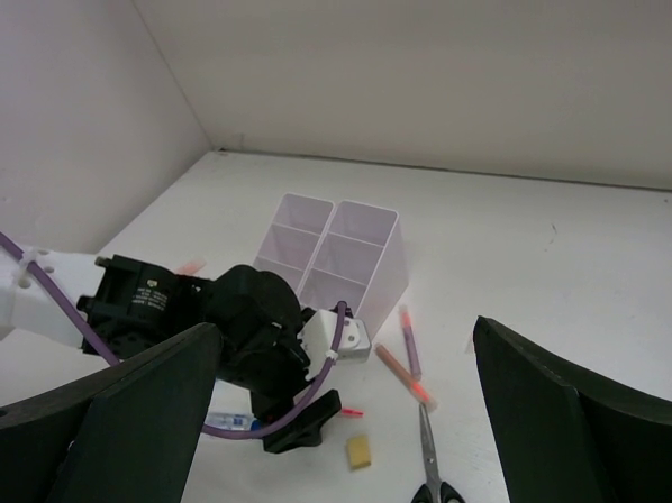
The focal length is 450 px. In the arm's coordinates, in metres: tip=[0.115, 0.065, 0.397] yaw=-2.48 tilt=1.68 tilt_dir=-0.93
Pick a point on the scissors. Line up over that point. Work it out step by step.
Scissors: at (435, 494)
Going straight down, the gripper lands: below the picture
Offset right in the picture ≈ 0.005 m
Offset up in the picture ≈ 0.077 m
Picture right, in the arm's axes = (cos(yaw), sin(yaw)) = (cos(-2.48), sin(-2.48)) = (-0.789, -0.614)
Picture up, in the arm's axes = (-sin(yaw), cos(yaw)) = (0.614, -0.789)
Move = offset right · picture right + offset up · picture up = 0.005 · (-0.789, -0.614) + 0.077 · (0.614, -0.789) = (0.043, -0.064) m
New position = tip + move = (0.115, 0.065) + (0.043, -0.064) = (0.158, 0.001) m
Length of the move = √(0.043² + (-0.064)²) = 0.077 m
Lined up to begin with (within 0.02 m)? 0.077 ≥ 0.02, so no
